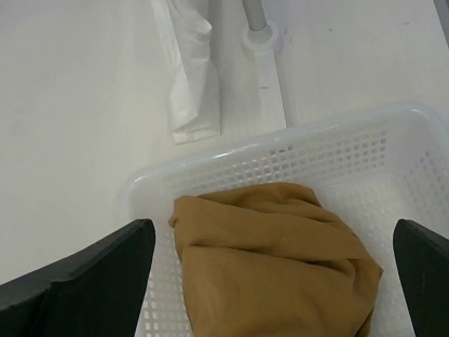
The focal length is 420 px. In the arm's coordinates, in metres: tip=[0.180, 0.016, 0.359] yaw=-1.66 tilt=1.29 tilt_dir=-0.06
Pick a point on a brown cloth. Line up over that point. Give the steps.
Brown cloth: at (281, 279)
Where the gripper would land: (307, 315)
Offset right in the picture ≈ -0.025 m
Offset up in the picture ≈ 0.033 m
Picture right, in the arm's axes = (cos(yaw), sin(yaw)) = (cos(-1.66), sin(-1.66)) = (-0.089, -0.996)
Picture up, in the arm's axes = (-sin(yaw), cos(yaw)) = (0.996, -0.089)
Move = offset right × picture right + offset up × picture up = -0.025 × (-0.089, -0.996) + 0.033 × (0.996, -0.089) = (0.035, 0.022) m
Goal = tip + move = (0.180, 0.016) + (0.035, 0.022) = (0.215, 0.038) m
Length of the move = √(0.035² + 0.022²) = 0.041 m
Lined up to begin with (within 0.02 m)? 0.041 ≥ 0.02, so no
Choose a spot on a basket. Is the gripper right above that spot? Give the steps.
Basket: at (384, 165)
Where the gripper would land: (307, 315)
Offset right in the picture ≈ 0.095 m
Offset up in the picture ≈ 0.174 m
Picture right, in the arm's axes = (cos(yaw), sin(yaw)) = (cos(-1.66), sin(-1.66)) = (-0.089, -0.996)
Picture up, in the arm's axes = (-sin(yaw), cos(yaw)) = (0.996, -0.089)
Move = offset right × picture right + offset up × picture up = 0.095 × (-0.089, -0.996) + 0.174 × (0.996, -0.089) = (0.165, -0.110) m
Goal = tip + move = (0.180, 0.016) + (0.165, -0.110) = (0.345, -0.094) m
Length of the move = √(0.165² + (-0.110)²) = 0.198 m
Lined up (within 0.02 m)? 0.198 ≥ 0.02, so no
